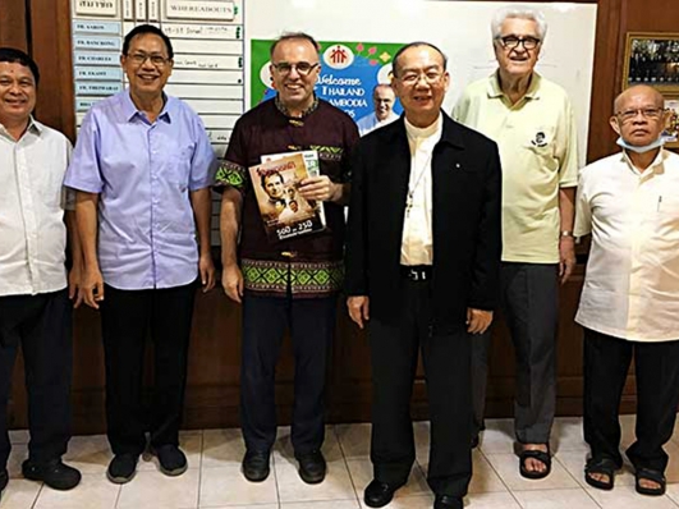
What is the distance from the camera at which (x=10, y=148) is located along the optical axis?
2.47 m

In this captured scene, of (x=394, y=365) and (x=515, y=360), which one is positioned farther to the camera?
(x=515, y=360)

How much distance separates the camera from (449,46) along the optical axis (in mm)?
3119

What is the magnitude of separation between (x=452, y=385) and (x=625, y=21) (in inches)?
70.7

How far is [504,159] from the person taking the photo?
279cm

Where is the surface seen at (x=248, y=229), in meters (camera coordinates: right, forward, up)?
(-0.33, 2.69, 0.09)

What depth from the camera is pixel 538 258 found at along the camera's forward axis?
2.83 metres

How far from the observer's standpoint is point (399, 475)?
8.80 ft

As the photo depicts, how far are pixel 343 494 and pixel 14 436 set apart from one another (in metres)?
1.46

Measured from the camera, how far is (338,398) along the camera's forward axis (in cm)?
332

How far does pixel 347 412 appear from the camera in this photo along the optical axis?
10.9 feet

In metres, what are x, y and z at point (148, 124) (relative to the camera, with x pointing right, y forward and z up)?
(-0.68, 2.63, 0.47)

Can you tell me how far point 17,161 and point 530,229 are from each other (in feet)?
6.07

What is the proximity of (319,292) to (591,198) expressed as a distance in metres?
1.08

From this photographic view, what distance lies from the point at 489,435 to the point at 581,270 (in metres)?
0.84

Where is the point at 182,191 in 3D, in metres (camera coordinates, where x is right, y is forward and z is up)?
(-0.58, 2.68, 0.23)

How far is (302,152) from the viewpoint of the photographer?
8.52 ft

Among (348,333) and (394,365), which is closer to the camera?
(394,365)

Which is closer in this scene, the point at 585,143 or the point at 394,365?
the point at 394,365

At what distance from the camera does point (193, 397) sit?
3215mm

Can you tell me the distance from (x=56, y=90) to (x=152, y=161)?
2.09 feet
